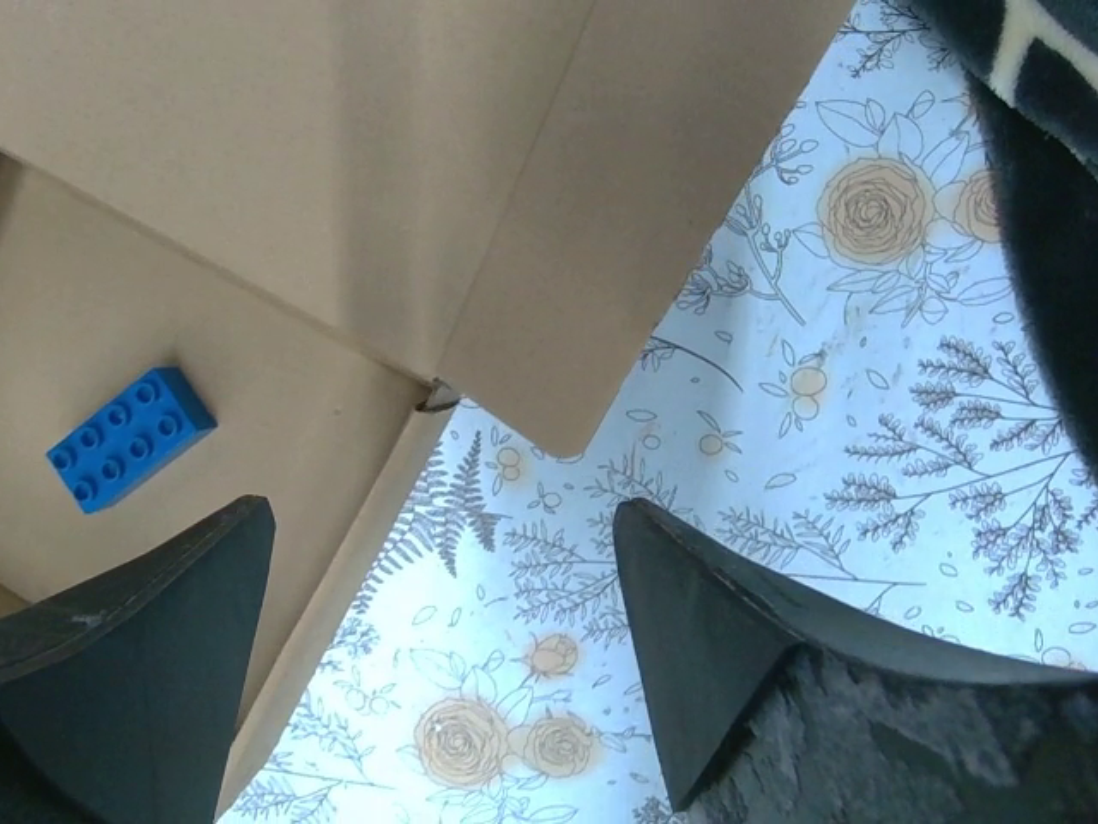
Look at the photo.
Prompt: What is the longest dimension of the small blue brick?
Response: roughly 2.7 inches

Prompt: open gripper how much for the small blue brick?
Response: roughly 1.3 inches

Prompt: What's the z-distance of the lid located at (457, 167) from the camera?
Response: roughly 8.0 inches

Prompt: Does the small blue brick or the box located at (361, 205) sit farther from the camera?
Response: the small blue brick

